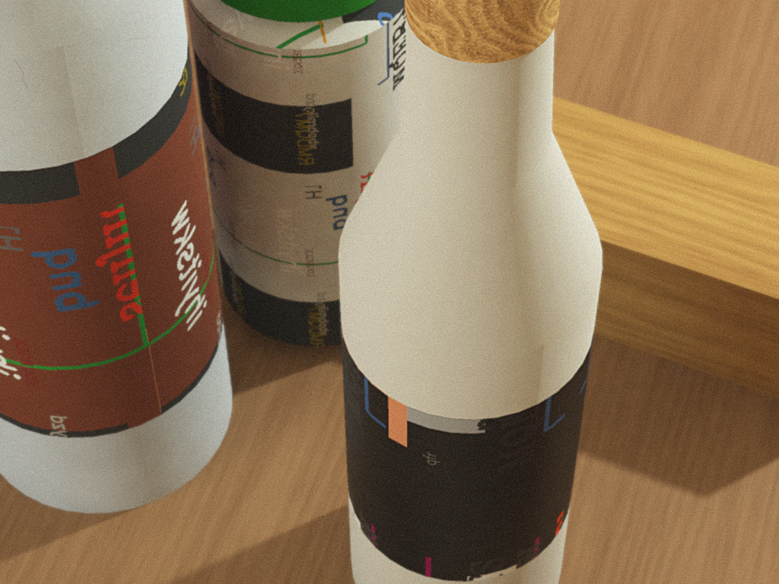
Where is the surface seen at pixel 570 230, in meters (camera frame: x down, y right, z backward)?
(-0.013, 0.039, -0.402)

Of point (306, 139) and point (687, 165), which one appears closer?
point (306, 139)

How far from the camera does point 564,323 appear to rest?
0.410 m

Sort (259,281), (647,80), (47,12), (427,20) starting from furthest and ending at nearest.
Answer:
(647,80) > (259,281) > (47,12) > (427,20)

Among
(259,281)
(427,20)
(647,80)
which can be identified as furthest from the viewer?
(647,80)

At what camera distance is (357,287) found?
413 millimetres

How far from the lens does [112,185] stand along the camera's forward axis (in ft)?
1.436

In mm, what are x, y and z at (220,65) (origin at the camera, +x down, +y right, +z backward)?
(-59, -44, -487)

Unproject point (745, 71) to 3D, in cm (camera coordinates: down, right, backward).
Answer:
(-7.7, 12.4, -65.1)

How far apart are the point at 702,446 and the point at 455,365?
0.559 feet

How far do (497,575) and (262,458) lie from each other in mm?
99

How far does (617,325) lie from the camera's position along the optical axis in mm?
573

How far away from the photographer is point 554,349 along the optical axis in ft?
1.355

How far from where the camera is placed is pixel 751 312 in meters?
0.542

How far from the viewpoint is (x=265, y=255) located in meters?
0.541

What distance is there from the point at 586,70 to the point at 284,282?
16.2 centimetres

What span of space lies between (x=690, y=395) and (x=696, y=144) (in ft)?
0.252

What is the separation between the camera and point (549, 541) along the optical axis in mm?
488

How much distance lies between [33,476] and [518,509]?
0.499 feet

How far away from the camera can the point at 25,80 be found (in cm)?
40.2

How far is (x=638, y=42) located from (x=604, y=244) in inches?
5.41

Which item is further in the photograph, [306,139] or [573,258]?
[306,139]
